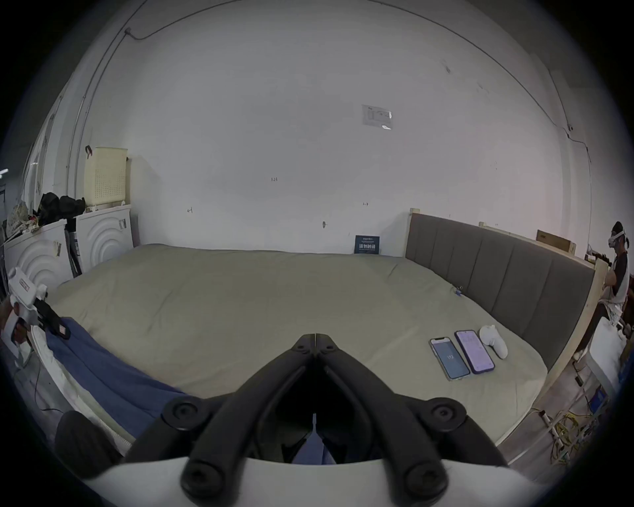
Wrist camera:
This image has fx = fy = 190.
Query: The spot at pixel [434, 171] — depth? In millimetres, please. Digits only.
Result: 1124
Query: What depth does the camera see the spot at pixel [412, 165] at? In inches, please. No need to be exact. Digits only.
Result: 44
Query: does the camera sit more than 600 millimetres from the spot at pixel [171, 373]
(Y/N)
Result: N
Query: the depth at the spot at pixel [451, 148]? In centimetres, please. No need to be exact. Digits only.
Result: 106
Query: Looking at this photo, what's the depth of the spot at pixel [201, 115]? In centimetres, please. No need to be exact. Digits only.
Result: 94
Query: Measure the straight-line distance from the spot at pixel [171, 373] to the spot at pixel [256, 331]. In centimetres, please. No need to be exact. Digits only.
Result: 24
